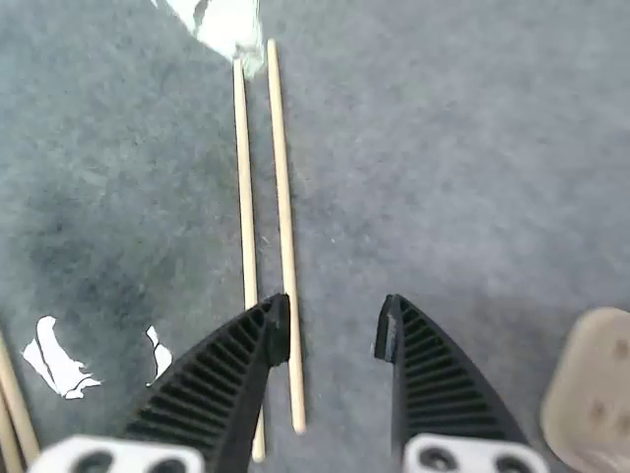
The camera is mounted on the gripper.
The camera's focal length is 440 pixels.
Looking at this photo, what's the depth of point (124, 314) (centimetres)?

About 21.3 cm from the camera.

Looking at this photo, what's the depth of point (177, 216) (centimetres)?

About 22.4 cm from the camera.

Looking at this photo, what's the depth of point (438, 128) (centimetres)?

About 23.6 cm from the camera.

Looking at this photo, what's the depth of point (559, 254) (centimetres)?

About 22.1 cm from the camera.

Looking at this photo, what's the depth of point (527, 135) (centimetres)?

About 23.4 cm from the camera.

Looking at this photo, what's the depth of point (65, 236) (centimetres)?

About 22.1 cm from the camera.

How far does the camera sit from point (611, 313) (centimetres)?

Estimated at 21.4 cm.

Let me check the distance from point (177, 216) to point (438, 128). (in centimetres)

approx 14.3 cm

